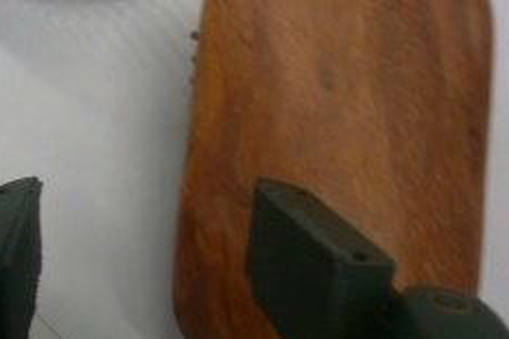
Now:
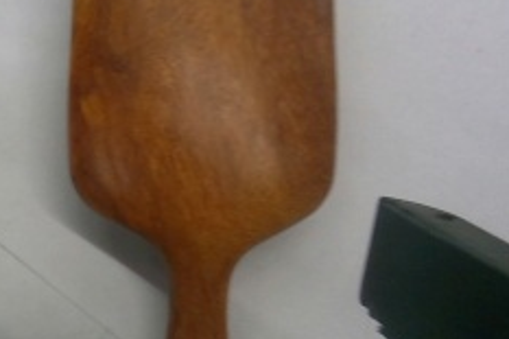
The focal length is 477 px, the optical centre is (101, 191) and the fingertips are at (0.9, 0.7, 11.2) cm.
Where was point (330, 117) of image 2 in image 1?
[475, 280]
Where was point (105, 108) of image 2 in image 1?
[225, 245]
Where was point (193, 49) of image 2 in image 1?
[332, 192]
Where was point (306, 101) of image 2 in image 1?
[453, 262]
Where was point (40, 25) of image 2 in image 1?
[132, 105]
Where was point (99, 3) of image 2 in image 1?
[226, 121]
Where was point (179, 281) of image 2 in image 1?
out of view
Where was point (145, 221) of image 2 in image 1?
out of view
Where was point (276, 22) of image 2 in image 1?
[428, 170]
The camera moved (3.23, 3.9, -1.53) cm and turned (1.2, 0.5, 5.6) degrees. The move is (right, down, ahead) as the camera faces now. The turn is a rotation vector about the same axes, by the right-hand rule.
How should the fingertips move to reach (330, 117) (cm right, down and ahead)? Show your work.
Same point in image 1: (475, 280)
Lens distortion: small
Without the rotation = (475, 280) rotated by (-1.2, -0.5, -5.6) degrees = (477, 253)
Parallax in x = 477 - 330 = 147 px
Pixels from centre = 477 - 101 = 376 px
Depth = (focal length · move right - pixels from centre · move ahead) / parallax = (477 · 3.23 - 376 · (-1.53)) / 147 = (1540.71 - (-575.28)) / 147 = 2115.99 / 147 = 14.4 cm
Right of the camera = (x - centre x) · depth / focal length = (330 - 101) · 14.4 / 477 = 6.9 cm
Down from the camera = (y - centre y) · depth / focal length = (117 - 191) · 14.4 / 477 = -2.2 cm
Offset = (right, down, depth) - fingertips = (6.9, -2.2, 14.4) - (0.9, 0.7, 11.2) = (6.0, -2.9, 3.2) cm
If I closed now, would that point be between the fingertips? no
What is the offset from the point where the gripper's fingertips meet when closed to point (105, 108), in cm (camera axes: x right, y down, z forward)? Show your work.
Same point in image 1: (225, 245)
Lens distortion: small
Without the rotation = (225, 245) rotated by (-1.2, -0.5, -5.6) degrees = (226, 243)
Parallax in y = 243 - 108 = 135 px
Pixels from centre = 243 - 191 = 52 px
Depth = (focal length · move down - pixels from centre · move ahead) / parallax = (477 · 3.9 - 52 · (-1.53)) / 135 = (1860.3 - (-79.56)) / 135 = 1939.86 / 135 = 14.4 cm
Right of the camera = (x - centre x) · depth / focal length = (105 - 101) · 14.4 / 477 = 0.1 cm
Down from the camera = (y - centre y) · depth / focal length = (108 - 191) · 14.4 / 477 = -2.5 cm
Offset = (right, down, depth) - fingertips = (0.1, -2.5, 14.4) - (0.9, 0.7, 11.2) = (-0.8, -3.2, 3.2) cm
If I closed now, would that point be between the fingertips? no
